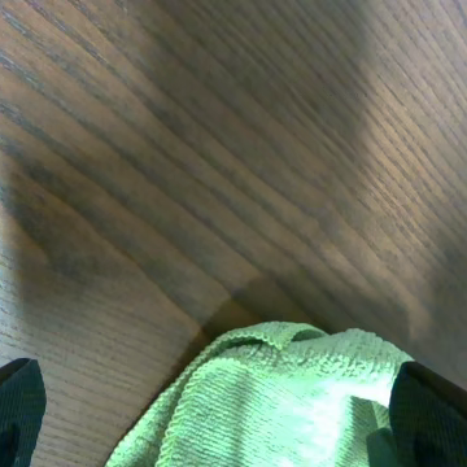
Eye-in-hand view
Operator: Looking at the wrist feed, should the fingers be moved up or down to point at the lime-green cloth at [275, 401]?
Robot: Down.
Operator: Is the tool tip left of the lime-green cloth at [275, 401]? (Y/N)
Robot: Y.
Operator: Robot, how far forward along the approach axis is the lime-green cloth at [275, 401] from your fingertips, in mm?
Robot: 58 mm.
